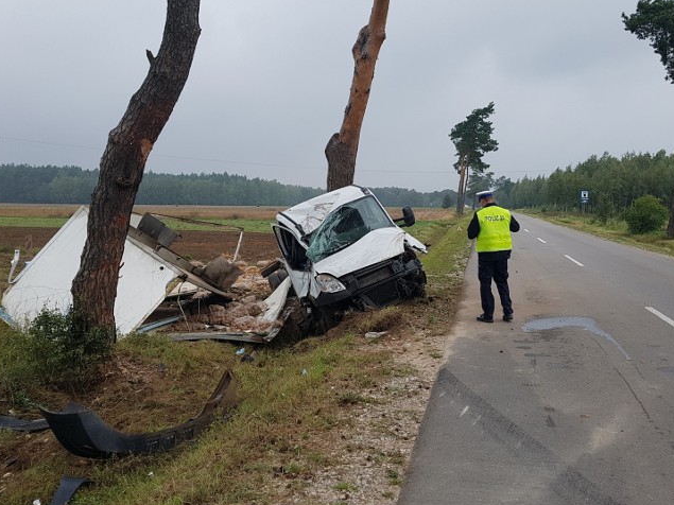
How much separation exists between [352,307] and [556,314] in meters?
3.13

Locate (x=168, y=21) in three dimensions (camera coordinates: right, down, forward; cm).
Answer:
(-182, -249, 631)

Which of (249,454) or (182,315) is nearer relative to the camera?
(249,454)

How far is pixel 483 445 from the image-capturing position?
14.2 ft

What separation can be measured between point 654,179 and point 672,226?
188 feet

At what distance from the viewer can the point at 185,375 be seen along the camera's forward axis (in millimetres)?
7273

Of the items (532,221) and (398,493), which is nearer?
(398,493)

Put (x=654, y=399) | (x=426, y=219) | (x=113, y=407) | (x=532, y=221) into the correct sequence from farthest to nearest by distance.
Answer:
(x=426, y=219) > (x=532, y=221) > (x=113, y=407) > (x=654, y=399)

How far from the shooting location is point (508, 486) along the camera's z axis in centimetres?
370

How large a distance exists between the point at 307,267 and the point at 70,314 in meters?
3.75

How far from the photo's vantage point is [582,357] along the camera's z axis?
658 cm

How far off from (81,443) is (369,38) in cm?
1002

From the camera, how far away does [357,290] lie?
8.53 m

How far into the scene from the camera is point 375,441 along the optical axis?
444 cm

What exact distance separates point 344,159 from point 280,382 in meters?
7.14

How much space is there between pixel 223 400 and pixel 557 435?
2.89m

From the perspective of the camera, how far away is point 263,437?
4.57m

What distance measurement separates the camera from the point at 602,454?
4.09m

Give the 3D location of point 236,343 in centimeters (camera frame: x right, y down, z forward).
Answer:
(-151, 136, 897)

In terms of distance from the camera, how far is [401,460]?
4.09m

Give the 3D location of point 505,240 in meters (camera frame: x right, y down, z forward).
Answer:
(2.47, -0.18, 8.52)

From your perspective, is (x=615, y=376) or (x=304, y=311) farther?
(x=304, y=311)

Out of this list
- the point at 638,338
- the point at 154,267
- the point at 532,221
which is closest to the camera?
the point at 638,338
